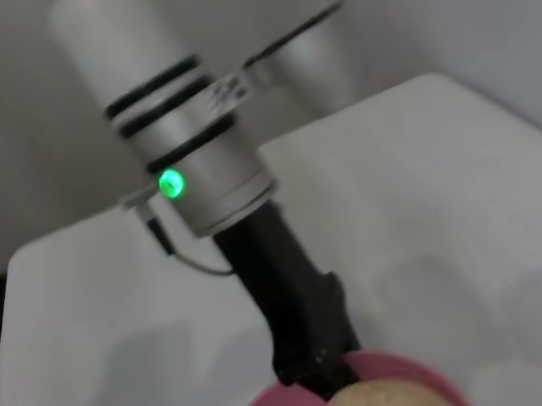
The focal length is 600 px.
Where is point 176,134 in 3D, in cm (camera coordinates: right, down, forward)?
(-5.0, -3.6, 31.6)

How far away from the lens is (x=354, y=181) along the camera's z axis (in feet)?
2.134

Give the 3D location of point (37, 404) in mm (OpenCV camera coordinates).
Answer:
(-208, 180, 535)

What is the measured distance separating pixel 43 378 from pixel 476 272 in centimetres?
39.9

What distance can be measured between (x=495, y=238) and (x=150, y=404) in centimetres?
32.5

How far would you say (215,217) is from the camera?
33.0cm

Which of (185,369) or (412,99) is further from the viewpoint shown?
(412,99)

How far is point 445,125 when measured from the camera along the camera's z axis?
2.248 ft

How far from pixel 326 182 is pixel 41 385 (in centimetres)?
35.0

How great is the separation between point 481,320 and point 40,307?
447 millimetres

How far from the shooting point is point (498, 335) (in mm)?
448

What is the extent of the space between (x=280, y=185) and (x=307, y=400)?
12.03 inches

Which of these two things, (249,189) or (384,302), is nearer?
(249,189)

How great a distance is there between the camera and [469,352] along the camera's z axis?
1.456ft

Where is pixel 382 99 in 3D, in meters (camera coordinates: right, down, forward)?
(0.143, -0.133, 0.772)

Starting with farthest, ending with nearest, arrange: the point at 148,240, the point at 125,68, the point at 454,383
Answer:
the point at 148,240 → the point at 454,383 → the point at 125,68

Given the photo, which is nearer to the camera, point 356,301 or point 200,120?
point 200,120

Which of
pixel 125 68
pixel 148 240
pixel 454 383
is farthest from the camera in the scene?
pixel 148 240

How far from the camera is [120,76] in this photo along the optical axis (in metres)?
0.312

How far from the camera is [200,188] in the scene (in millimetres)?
324

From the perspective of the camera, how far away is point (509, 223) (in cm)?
53.5

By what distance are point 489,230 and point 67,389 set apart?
1.315ft

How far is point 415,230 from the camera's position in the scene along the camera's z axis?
563 millimetres
